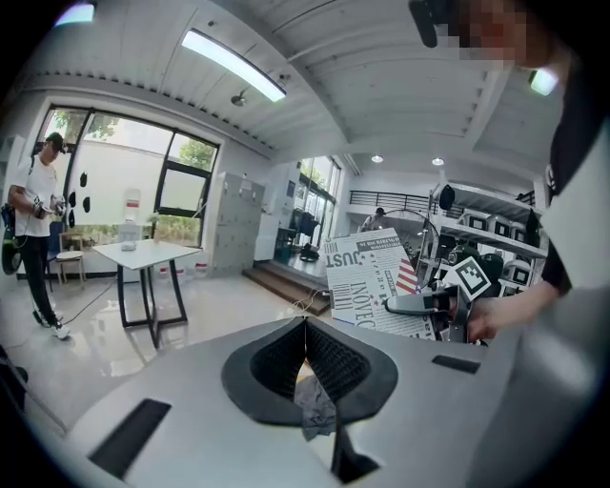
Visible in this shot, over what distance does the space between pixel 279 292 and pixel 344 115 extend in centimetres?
297.7

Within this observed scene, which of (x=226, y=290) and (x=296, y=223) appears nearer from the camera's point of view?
(x=226, y=290)

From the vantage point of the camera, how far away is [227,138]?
2.379 m

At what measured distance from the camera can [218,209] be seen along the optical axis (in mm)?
2185

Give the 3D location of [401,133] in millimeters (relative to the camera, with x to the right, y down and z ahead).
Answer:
(1513, -1746, 1661)

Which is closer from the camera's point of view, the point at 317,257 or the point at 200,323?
the point at 200,323

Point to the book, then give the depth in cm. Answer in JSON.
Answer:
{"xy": [367, 281], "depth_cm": 25.4}

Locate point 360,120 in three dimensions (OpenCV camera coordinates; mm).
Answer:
(880, -1972, 1764)

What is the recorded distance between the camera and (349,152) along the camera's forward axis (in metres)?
2.277

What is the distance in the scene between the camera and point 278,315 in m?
1.707

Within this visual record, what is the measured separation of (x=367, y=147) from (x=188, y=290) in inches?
142.71

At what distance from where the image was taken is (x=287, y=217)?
4328 mm

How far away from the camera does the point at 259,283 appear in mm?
2474

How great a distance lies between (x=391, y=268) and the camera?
0.261m

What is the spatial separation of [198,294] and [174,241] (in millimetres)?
1551

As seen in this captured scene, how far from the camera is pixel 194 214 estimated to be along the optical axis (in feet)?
8.220

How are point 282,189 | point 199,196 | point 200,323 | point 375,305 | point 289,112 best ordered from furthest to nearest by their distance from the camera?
point 282,189 → point 199,196 → point 289,112 → point 200,323 → point 375,305

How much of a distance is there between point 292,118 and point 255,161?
1.413 meters
